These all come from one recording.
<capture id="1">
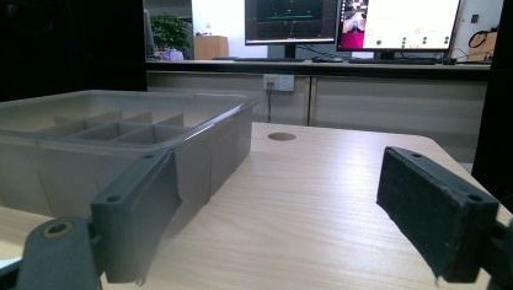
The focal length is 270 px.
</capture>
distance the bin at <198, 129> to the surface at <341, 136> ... 32.7 cm
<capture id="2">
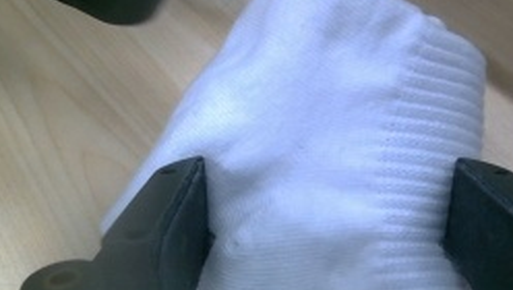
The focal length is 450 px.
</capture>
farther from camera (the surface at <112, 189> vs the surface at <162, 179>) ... the surface at <112, 189>
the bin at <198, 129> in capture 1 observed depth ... 20.8 cm
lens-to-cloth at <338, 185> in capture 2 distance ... 8.2 cm
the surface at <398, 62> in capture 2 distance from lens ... 8.4 cm
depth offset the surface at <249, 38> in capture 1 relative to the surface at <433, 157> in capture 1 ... 143.5 cm
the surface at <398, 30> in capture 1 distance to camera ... 150.1 cm
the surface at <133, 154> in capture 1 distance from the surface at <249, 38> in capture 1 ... 179.4 cm
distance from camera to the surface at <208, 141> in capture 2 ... 8.7 cm
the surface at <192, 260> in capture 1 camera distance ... 18.5 cm
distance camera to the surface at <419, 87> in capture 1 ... 116.4 cm
